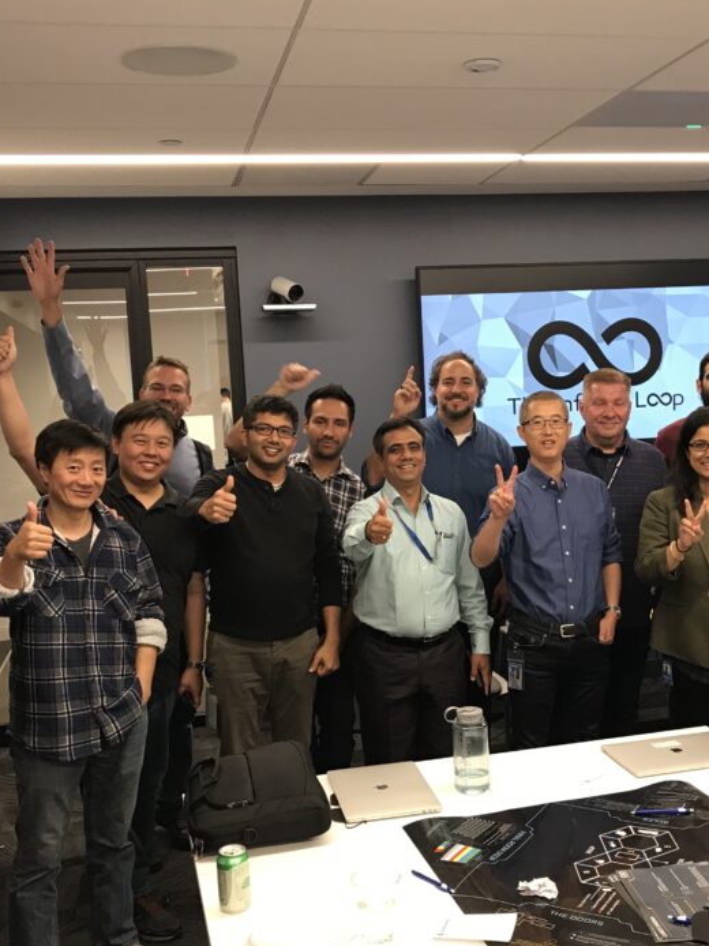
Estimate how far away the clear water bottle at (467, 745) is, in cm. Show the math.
Endpoints: (465, 706), (475, 794)
Real span ≈ 21.7 cm
Span in pixels = √((475 − 465)² + (794 − 706)²) = 89 px
Focal length ≈ 1010 px
Distance = focal length × real span / span in pixels = 1010 × 21.7 / 89 = 246.3 cm
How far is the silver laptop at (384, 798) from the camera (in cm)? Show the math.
Endpoints: (334, 799), (430, 786)
Real span ≈ 23.3 cm
Span in pixels = √((430 − 334)² + (799 − 786)²) = 97 px
Distance = focal length × real span / span in pixels = 1010 × 23.3 / 97 = 242.6 cm
